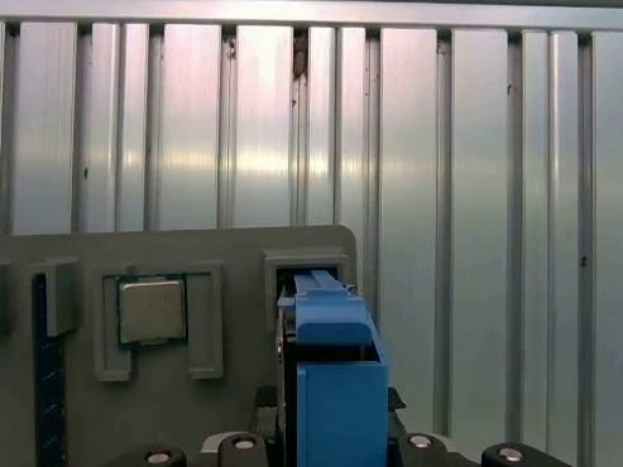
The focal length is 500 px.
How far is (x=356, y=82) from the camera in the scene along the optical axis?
0.908 ft

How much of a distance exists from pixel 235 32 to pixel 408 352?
0.666 feet

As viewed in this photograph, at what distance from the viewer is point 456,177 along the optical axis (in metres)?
0.28

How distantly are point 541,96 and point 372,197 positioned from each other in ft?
0.37

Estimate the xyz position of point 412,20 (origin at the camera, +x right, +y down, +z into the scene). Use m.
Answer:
(0.056, -0.119, 0.277)

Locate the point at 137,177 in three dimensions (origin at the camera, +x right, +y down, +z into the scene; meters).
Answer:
(-0.096, -0.031, 0.270)

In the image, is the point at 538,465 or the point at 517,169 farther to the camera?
the point at 517,169

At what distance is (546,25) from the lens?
281 millimetres

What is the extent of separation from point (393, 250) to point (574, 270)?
4.02 inches

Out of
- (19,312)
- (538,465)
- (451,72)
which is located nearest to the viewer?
(538,465)

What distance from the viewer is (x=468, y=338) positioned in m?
0.28

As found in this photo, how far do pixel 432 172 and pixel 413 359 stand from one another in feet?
0.34

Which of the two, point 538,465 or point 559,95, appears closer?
point 538,465

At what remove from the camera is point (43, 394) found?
23.9 cm

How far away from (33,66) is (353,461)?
0.27m

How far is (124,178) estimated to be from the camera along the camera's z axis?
0.886 feet

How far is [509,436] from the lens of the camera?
11.13 inches

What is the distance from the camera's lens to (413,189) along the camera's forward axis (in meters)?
0.28

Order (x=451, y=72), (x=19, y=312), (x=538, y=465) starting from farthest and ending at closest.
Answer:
(x=451, y=72)
(x=19, y=312)
(x=538, y=465)

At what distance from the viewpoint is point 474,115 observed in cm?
28.1

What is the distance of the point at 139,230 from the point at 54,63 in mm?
104

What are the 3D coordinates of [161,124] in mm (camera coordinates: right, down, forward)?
(-83, -60, 272)
